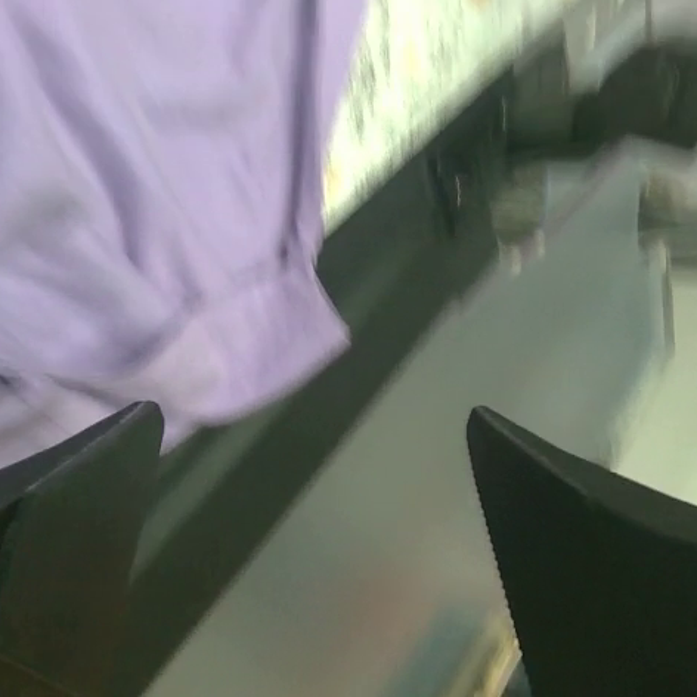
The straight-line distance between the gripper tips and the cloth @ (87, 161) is 5.9 in.
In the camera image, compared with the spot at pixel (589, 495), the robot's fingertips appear higher.
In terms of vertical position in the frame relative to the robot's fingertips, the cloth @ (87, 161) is further up.
